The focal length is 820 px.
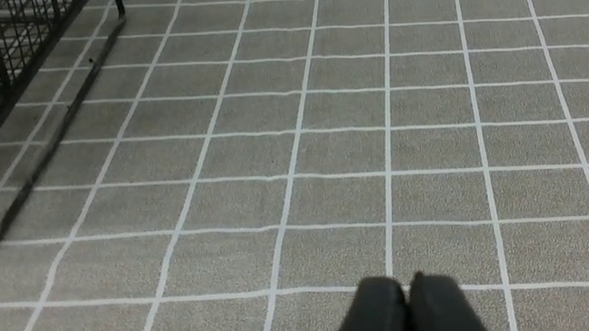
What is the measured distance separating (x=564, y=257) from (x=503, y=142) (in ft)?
0.289

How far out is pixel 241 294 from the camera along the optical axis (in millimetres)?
357

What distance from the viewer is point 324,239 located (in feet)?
1.236

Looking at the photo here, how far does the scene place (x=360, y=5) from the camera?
56.0 cm

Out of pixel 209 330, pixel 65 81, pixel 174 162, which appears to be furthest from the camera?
pixel 65 81

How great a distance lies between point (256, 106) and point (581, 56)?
19.4 centimetres

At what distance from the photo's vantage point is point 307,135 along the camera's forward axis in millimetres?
445

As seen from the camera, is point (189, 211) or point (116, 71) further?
point (116, 71)

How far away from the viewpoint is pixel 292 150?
436 millimetres

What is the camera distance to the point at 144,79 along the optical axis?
51.4 cm

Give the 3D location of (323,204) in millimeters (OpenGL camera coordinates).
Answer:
(14, -19, -397)

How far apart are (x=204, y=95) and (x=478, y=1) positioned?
198 mm

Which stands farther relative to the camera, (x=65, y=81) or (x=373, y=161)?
(x=65, y=81)

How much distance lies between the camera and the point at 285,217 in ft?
1.292

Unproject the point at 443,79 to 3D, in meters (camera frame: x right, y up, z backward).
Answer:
(0.086, 0.050, -0.473)

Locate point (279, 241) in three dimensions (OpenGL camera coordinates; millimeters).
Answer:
(-7, -34, -380)

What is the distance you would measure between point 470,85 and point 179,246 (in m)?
0.191

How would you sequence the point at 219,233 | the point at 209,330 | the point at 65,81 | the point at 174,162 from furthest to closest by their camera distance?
the point at 65,81, the point at 174,162, the point at 219,233, the point at 209,330

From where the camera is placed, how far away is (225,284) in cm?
36.4

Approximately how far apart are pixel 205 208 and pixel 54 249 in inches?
2.75

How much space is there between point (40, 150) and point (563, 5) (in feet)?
1.096

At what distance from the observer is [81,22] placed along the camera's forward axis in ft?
1.920
